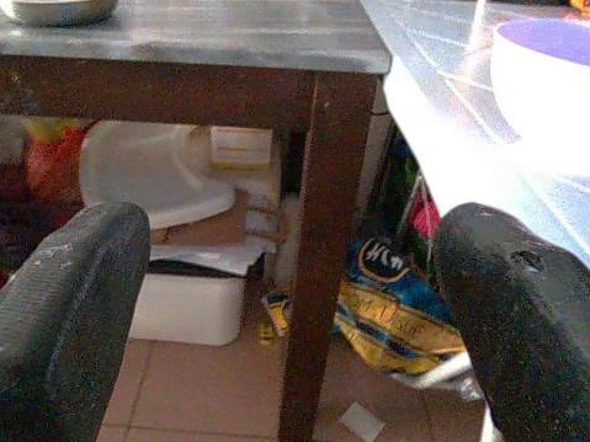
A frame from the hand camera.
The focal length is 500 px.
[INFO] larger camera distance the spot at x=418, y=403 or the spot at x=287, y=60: The spot at x=418, y=403.
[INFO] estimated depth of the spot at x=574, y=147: 27.0cm.
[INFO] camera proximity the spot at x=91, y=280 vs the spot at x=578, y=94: The spot at x=91, y=280.
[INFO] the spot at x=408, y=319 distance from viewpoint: 84.9cm.
